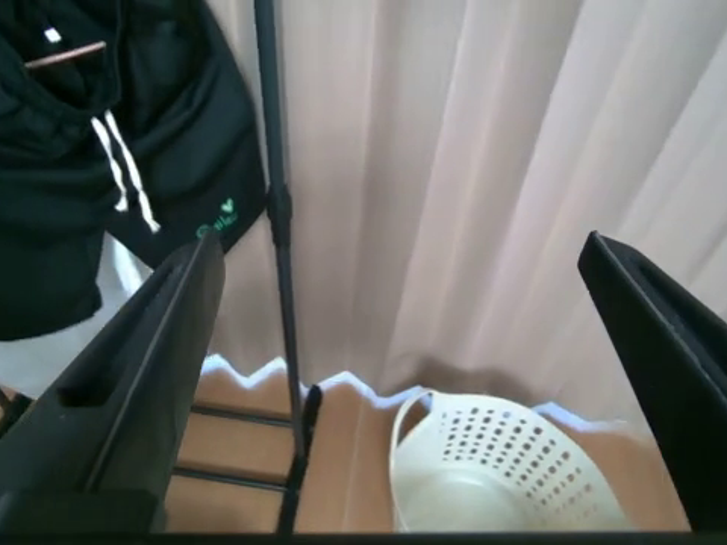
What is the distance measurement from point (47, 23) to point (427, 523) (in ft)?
3.849

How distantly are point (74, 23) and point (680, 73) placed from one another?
83.7cm

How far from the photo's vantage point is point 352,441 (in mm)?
1269

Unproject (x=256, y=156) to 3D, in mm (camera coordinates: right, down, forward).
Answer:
(-190, -204, 862)

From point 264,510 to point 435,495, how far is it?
15.84 inches

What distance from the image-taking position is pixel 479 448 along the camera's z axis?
119.5 centimetres

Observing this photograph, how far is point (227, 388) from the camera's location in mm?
1334

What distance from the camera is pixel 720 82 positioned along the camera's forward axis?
669 mm

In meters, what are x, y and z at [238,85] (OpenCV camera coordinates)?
(-0.195, -0.290, 0.755)

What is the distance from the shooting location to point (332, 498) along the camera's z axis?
1.171m

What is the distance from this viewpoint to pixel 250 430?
125.5 centimetres

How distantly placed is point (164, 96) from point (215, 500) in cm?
89.0

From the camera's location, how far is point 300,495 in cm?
116.6

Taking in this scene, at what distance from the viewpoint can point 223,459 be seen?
1.197 meters

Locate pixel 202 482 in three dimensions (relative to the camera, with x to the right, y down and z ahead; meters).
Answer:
(-0.385, 0.498, 1.156)

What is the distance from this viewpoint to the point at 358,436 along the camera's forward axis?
4.187 feet
